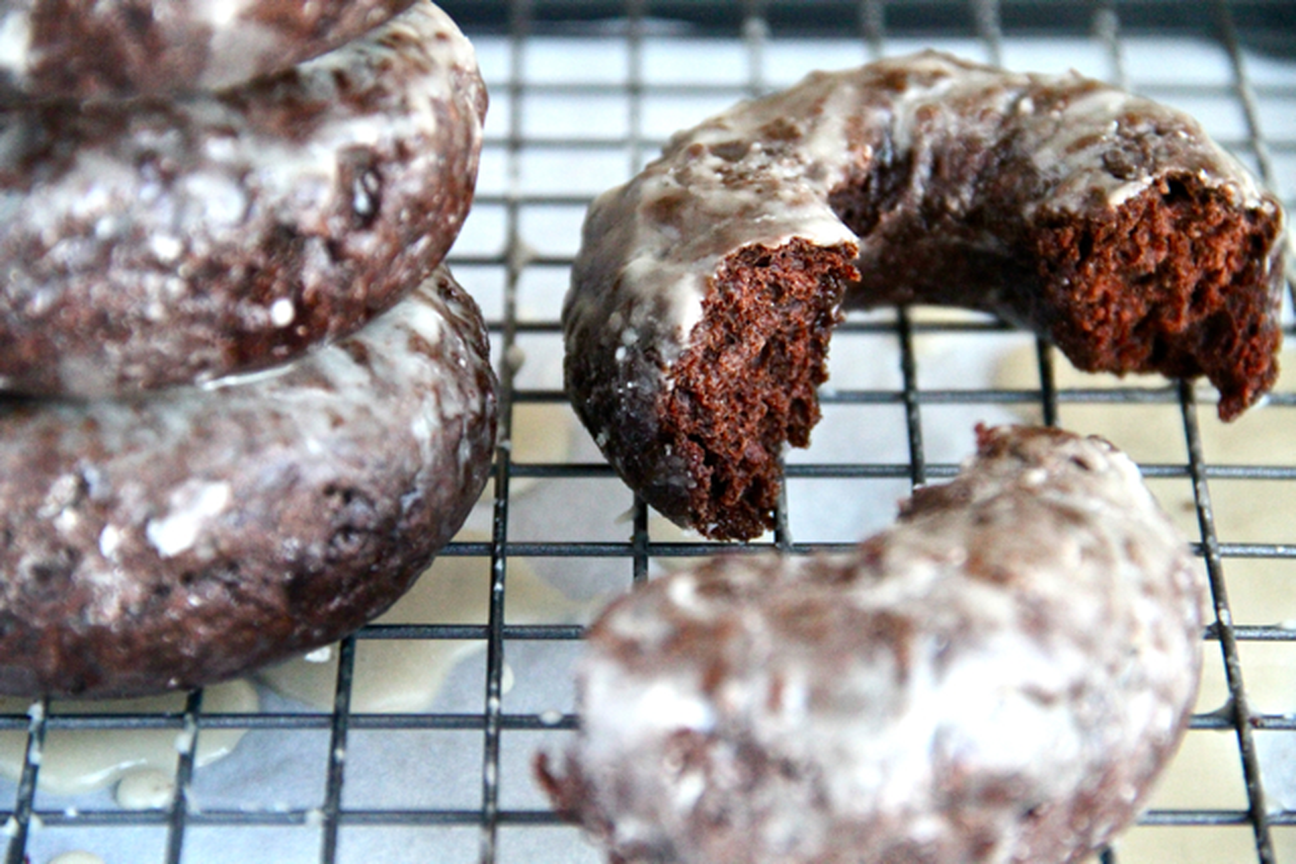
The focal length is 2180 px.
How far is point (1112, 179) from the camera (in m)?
0.236
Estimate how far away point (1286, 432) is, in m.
0.267
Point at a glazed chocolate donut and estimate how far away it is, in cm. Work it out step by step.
Pixel: (904, 235)
Opposite edges: (570, 326), (1256, 187)
Size in the image = √((1256 - 570)² + (326 - 187)²) = 700 px
True size ≈ 7.7 cm
Depth = focal length · true size / size in the image = 2180 · 7.7 / 700 = 24.0 cm
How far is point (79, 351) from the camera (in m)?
0.199
